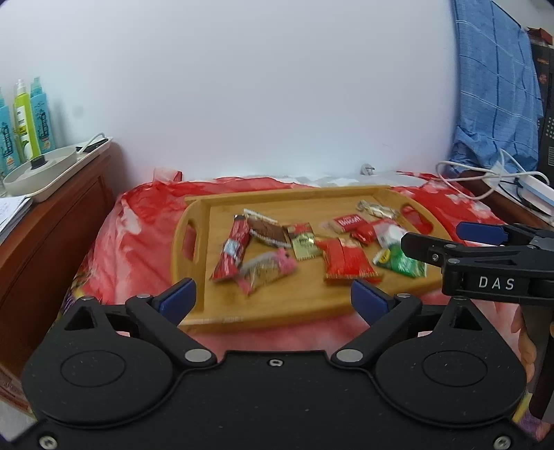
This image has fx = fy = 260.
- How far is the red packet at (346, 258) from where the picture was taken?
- About 25.3 cm.
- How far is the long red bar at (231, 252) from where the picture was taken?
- About 28.9 cm.
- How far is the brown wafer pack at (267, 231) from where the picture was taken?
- About 32.9 cm.
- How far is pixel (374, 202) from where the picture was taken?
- About 44.0 cm.
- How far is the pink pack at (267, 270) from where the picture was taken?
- About 26.1 cm.
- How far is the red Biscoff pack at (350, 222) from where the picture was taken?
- About 36.7 cm.
